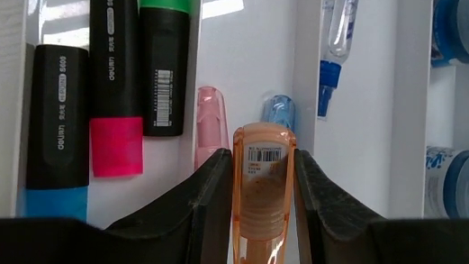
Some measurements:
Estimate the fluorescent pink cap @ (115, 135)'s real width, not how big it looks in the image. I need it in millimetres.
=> Approximately 25 millimetres.
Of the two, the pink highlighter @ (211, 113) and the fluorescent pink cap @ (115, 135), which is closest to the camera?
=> The fluorescent pink cap.
